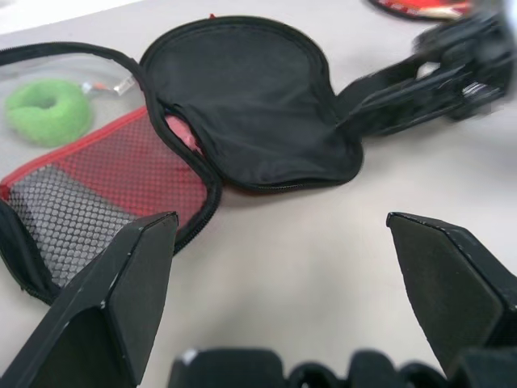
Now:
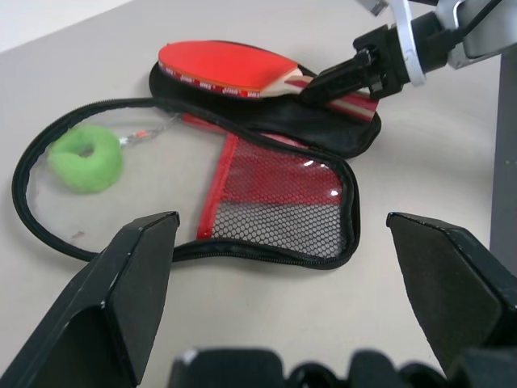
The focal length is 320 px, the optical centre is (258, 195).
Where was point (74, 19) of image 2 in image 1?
out of view
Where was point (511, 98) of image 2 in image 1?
out of view
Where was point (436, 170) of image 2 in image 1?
out of view
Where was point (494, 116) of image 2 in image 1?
out of view
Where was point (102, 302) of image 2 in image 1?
on the gripper
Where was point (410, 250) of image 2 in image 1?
on the gripper
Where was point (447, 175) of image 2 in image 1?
out of view
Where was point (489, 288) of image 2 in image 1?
on the gripper
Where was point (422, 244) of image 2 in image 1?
on the gripper
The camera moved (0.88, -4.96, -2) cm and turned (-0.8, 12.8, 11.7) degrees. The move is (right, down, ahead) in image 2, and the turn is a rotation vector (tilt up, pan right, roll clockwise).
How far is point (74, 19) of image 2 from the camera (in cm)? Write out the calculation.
Match in image 1: out of view, so can't triangulate
Depth by eye ≈ 45.1 cm
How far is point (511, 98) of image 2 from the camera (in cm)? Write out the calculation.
Match in image 1: out of view, so can't triangulate
Depth by eye ≈ 36.9 cm
